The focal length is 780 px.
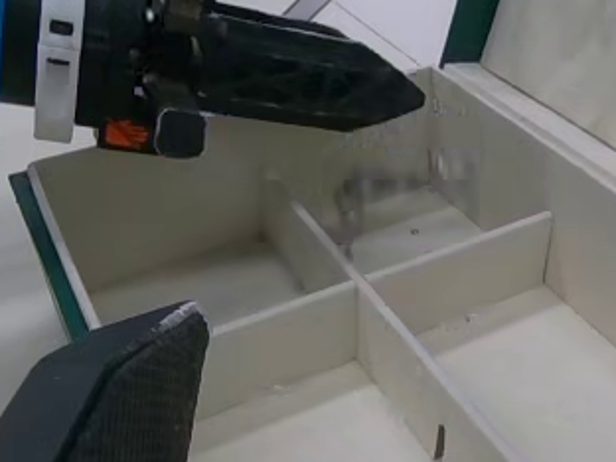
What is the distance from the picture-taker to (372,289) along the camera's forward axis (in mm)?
245

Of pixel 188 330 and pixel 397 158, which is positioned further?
pixel 397 158

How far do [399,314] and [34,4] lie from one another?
14.2 cm

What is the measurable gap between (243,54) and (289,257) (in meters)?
0.09

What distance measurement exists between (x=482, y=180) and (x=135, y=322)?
9.52 inches

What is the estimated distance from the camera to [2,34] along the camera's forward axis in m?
0.22

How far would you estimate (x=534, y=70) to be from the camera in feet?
0.99

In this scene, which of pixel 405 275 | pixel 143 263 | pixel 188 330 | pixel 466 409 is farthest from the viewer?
pixel 143 263

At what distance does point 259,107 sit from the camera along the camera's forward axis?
0.24m

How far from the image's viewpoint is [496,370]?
25.8cm

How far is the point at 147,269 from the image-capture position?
30.5cm

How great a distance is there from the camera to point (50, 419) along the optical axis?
0.07 m

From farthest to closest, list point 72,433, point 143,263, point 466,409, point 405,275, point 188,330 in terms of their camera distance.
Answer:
point 143,263, point 405,275, point 466,409, point 188,330, point 72,433

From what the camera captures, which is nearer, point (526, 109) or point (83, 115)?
point (83, 115)

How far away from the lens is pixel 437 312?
0.27 m

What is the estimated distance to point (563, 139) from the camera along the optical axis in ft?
0.90

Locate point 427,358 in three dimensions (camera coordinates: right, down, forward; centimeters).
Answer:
(3.5, 3.8, 22.3)

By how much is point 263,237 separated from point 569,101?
0.433 ft

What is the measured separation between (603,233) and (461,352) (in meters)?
0.06

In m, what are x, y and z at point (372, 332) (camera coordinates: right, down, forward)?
(0.021, 0.033, 0.246)

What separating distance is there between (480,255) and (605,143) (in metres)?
0.07

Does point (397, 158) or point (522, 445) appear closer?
point (522, 445)

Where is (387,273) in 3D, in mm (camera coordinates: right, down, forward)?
(26, 14, 250)
